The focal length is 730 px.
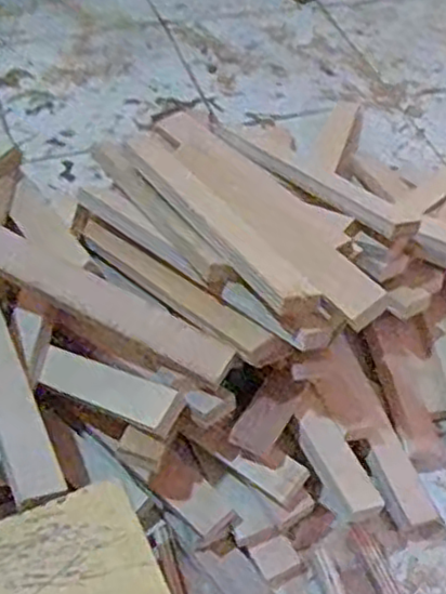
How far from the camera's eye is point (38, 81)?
4.001 feet

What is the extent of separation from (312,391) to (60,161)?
564mm

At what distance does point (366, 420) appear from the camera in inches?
28.55

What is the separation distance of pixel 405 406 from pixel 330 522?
16.0cm

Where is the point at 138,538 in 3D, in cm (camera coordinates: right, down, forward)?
(-6.7, 19.3, 57.4)

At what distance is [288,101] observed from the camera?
3.920 ft

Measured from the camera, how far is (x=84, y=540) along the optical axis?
0.573 meters

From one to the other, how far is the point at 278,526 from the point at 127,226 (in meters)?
0.349

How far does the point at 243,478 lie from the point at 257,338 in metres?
0.136

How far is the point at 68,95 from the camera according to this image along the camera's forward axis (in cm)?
118.6

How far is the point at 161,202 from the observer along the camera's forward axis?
76.6 cm

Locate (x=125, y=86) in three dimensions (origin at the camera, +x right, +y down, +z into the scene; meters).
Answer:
(-0.146, -0.320, 1.201)

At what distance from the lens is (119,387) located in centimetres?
68.8

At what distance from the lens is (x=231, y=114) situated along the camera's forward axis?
1.158m

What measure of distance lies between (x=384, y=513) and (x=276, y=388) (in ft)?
0.567

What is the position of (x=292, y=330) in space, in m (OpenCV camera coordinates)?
(0.060, 0.030, 0.621)

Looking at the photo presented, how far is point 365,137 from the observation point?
44.10 inches
